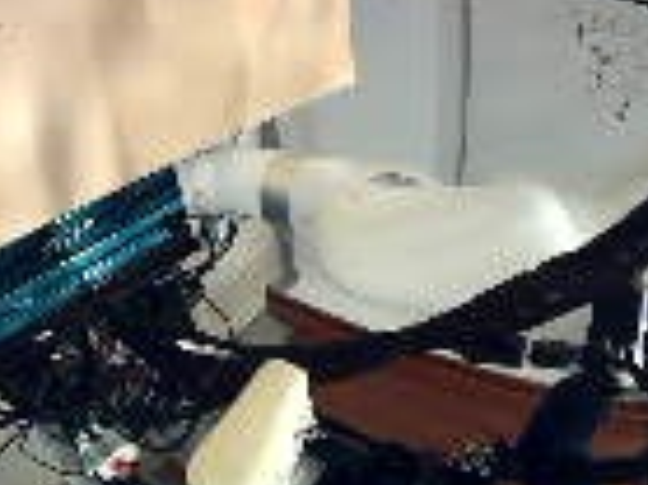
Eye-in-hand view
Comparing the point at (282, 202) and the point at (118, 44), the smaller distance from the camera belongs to the point at (118, 44).
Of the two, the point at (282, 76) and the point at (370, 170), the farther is the point at (282, 76).
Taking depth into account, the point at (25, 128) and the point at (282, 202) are 25.7 cm apart.
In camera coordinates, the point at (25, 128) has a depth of 22.4 cm.
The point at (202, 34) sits 34.1 cm from the camera.
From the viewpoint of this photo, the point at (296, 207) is 36.0 cm away.
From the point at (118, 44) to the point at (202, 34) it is 11.0 cm.
